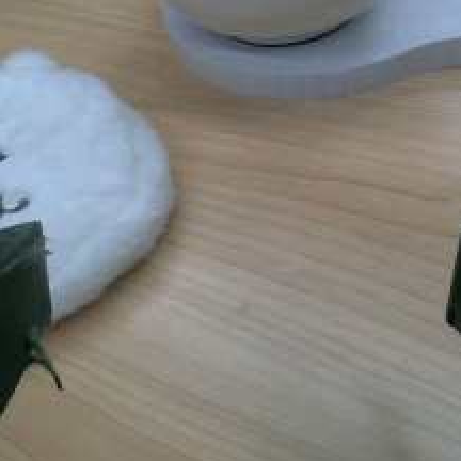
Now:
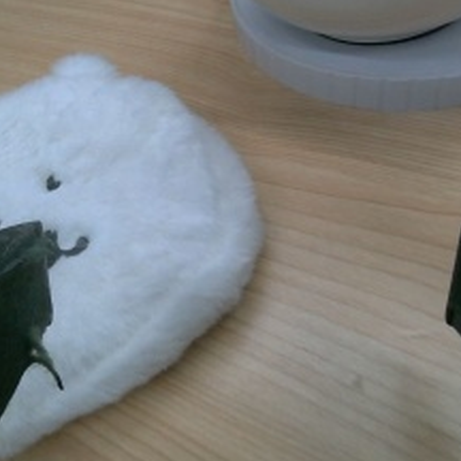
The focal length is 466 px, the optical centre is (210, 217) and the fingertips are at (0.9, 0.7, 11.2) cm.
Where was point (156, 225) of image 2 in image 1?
[83, 186]
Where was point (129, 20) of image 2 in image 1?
[75, 25]
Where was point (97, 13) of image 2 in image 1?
[47, 19]
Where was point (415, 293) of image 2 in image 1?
[293, 239]
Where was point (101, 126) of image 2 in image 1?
[41, 109]
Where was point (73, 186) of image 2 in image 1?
[16, 158]
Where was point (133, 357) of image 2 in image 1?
[61, 289]
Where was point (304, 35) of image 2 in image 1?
[220, 38]
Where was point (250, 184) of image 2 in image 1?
[165, 155]
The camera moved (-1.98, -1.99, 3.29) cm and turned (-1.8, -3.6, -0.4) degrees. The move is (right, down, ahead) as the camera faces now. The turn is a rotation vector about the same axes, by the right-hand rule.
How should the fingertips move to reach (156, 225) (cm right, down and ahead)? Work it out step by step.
Same point in image 1: (83, 186)
Lens distortion: small
Corrected for the turn = (83, 186) rotated by (1.8, 3.6, 0.4) degrees = (114, 171)
Disparity in y = 171 - 225 = -54 px
Pixels from centre = 171 - 217 = -46 px
Depth = (focal length · move down - pixels from centre · move ahead) / disparity = (466 · (-1.99) - (-46) · 3.29) / (-54) = (-927.34 - (-151.34)) / (-54) = -776 / (-54) = 14.4 cm
Right of the camera = (x - centre x) · depth / focal length = (156 - 210) · 14.4 / 466 = -1.7 cm
Down from the camera = (y - centre y) · depth / focal length = (225 - 217) · 14.4 / 466 = 0.2 cm
Offset = (right, down, depth) - fingertips = (-1.7, 0.2, 14.4) - (0.9, 0.7, 11.2) = (-2.6, -0.5, 3.2) cm
Between the fingers? no
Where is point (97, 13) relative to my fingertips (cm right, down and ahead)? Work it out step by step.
Same point in image 1: (47, 19)
Lens distortion: small
Corrected for the turn = (47, 19) rotated by (1.8, 3.6, 0.4) degrees = (79, 5)
Disparity in x = 79 - 97 = -18 px
Pixels from centre = 79 - 210 = -131 px
Depth = (focal length · move right - pixels from centre · move ahead) / disparity = (466 · (-1.98) - (-131) · 3.29) / (-18) = (-922.68 - (-430.99)) / (-18) = -491.69 / (-18) = 27.3 cm
Right of the camera = (x - centre x) · depth / focal length = (97 - 210) · 27.3 / 466 = -6.6 cm
Down from the camera = (y - centre y) · depth / focal length = (13 - 217) · 27.3 / 466 = -12.0 cm
Offset = (right, down, depth) - fingertips = (-6.6, -12.0, 27.3) - (0.9, 0.7, 11.2) = (-7.5, -12.7, 16.1) cm
Between the fingers? no
